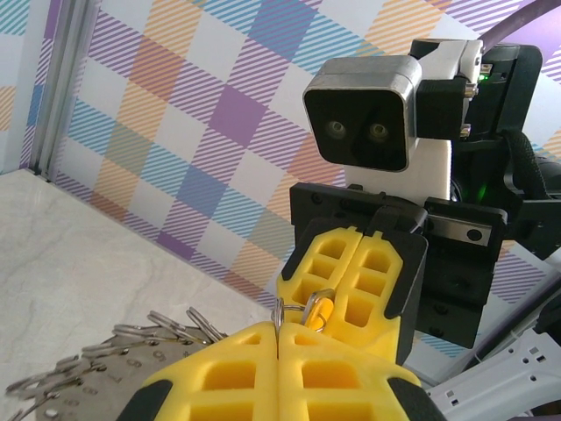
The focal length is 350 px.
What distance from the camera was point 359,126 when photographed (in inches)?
5.43

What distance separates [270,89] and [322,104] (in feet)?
1.685

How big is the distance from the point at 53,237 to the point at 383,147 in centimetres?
61.7

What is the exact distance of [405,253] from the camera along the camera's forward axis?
0.136m

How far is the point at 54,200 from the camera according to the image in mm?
659

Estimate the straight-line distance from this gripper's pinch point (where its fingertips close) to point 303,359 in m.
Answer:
0.023

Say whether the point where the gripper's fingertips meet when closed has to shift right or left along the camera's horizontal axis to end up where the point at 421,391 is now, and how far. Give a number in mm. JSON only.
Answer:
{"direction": "right", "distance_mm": 25}

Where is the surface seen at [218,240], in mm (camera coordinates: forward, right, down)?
(753, -124, 63)

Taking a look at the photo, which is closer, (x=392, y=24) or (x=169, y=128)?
(x=392, y=24)

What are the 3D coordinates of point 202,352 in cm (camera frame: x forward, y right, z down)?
(7.4, -1.6, 3.0)

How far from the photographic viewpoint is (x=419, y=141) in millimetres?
150

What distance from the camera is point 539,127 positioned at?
56.7cm

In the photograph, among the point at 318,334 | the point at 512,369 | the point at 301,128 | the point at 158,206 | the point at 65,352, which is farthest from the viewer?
the point at 158,206

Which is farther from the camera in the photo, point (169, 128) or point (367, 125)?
point (169, 128)

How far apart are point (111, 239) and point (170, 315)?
0.648 ft

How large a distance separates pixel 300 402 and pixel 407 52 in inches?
24.46

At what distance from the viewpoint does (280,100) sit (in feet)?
2.042

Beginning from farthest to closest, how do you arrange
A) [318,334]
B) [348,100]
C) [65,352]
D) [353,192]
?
1. [65,352]
2. [353,192]
3. [348,100]
4. [318,334]

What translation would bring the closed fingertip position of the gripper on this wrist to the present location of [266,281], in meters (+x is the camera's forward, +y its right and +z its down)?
(0.676, -0.020, 0.119)

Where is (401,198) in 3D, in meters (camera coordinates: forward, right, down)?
(0.174, 0.064, -0.007)

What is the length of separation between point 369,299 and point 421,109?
7.5 cm

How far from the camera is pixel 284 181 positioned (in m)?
0.678

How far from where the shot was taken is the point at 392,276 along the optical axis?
0.429 feet

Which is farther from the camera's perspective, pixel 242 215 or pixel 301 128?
pixel 242 215

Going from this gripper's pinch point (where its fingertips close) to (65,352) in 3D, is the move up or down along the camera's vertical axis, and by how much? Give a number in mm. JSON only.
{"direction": "down", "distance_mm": 147}

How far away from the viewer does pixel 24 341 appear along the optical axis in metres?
0.429

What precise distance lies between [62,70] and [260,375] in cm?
76.5
